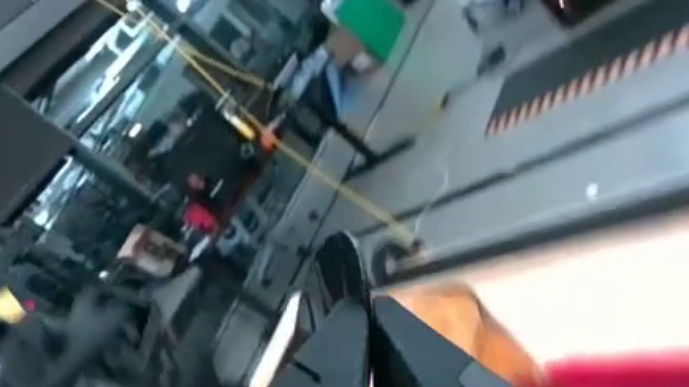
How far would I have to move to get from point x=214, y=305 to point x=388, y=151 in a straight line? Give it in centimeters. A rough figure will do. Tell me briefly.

Just about 158 cm.

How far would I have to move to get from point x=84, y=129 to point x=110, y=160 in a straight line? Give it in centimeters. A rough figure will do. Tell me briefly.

Just about 31 cm.

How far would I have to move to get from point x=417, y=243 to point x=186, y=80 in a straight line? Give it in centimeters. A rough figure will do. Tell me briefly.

Just about 262 cm.

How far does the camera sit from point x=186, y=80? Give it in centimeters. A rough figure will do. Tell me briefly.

420 cm or so.

